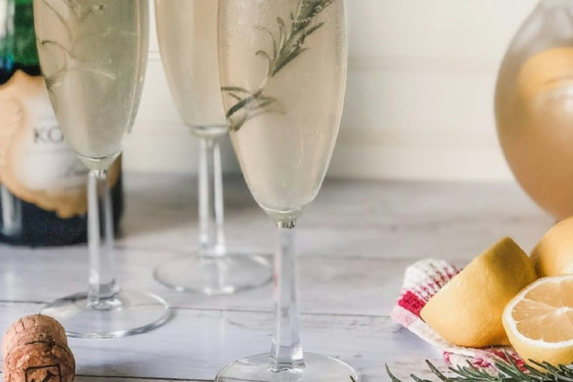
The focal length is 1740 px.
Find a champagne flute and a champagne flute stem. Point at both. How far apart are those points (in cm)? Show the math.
Champagne flute: at (284, 141), depth: about 74.0 cm
Champagne flute stem: at (285, 303), depth: about 78.4 cm
Gap in the image plane: about 7.3 cm
Depth gap = 78.4 - 74.0 = 4.4 cm
Distance = sqrt(gap in the image plane^2 + depth gap^2) = sqrt(7.3^2 + 4.4^2) = 8.5 cm
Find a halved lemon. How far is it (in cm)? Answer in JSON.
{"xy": [567, 319], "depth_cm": 76.9}
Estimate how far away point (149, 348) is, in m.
0.830
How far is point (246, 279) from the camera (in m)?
0.925
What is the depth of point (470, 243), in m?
0.979
